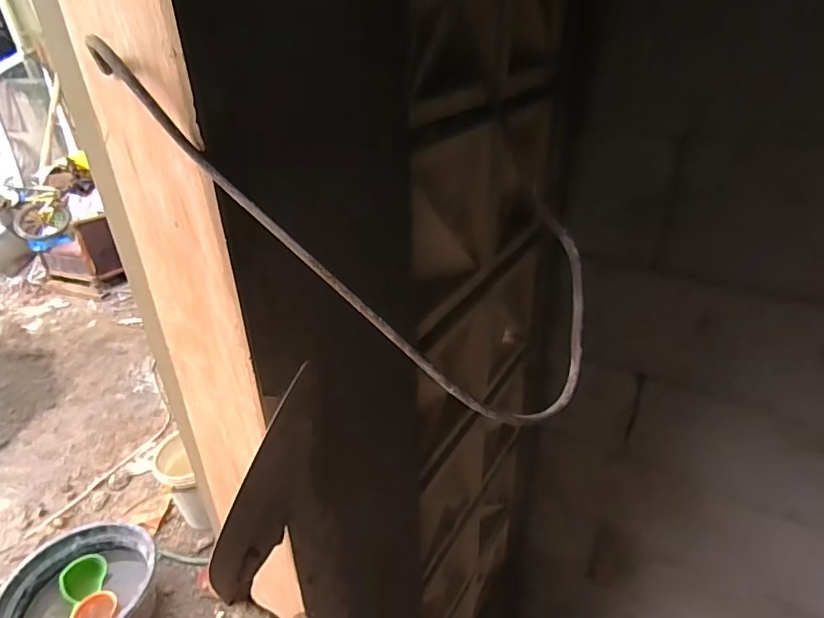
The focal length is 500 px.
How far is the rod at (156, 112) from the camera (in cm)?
26.9
